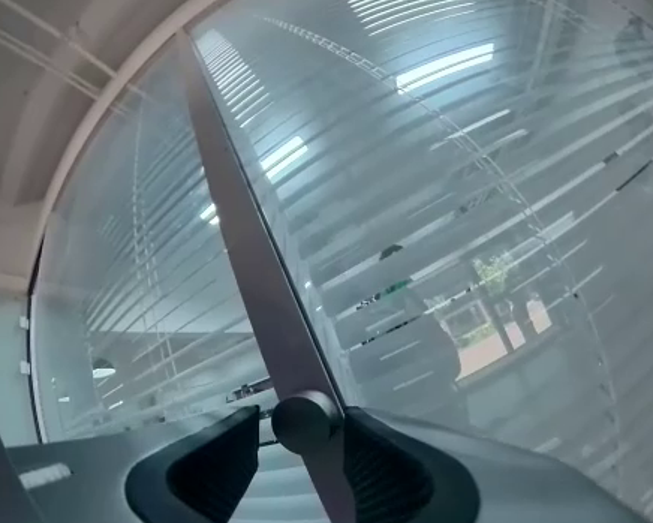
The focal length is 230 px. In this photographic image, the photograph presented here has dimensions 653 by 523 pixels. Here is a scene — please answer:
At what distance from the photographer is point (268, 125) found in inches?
7.72

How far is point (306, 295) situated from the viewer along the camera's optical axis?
0.13m

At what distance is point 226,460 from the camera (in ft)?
0.18

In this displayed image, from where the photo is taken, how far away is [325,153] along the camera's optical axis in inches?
6.50

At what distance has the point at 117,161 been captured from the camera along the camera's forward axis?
37.9 centimetres

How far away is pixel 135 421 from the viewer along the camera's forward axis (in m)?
0.17

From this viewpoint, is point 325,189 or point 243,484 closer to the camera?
point 243,484

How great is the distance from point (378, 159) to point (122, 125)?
2.464ft

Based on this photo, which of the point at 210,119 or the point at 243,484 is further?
the point at 210,119

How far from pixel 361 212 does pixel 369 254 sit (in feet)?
0.09

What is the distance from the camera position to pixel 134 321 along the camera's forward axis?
21.1 centimetres

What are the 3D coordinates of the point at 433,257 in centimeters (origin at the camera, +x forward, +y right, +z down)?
(12.3, 5.9, -0.4)

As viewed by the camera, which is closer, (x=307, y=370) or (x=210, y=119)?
(x=307, y=370)

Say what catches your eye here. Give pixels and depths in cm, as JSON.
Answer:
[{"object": "small round knob", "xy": [306, 415], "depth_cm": 9.1}]

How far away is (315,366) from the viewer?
0.11m

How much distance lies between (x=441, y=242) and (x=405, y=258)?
0.073 feet

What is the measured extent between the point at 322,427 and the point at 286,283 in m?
0.08

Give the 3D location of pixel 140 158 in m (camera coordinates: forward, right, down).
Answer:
(0.320, -0.321, -0.197)
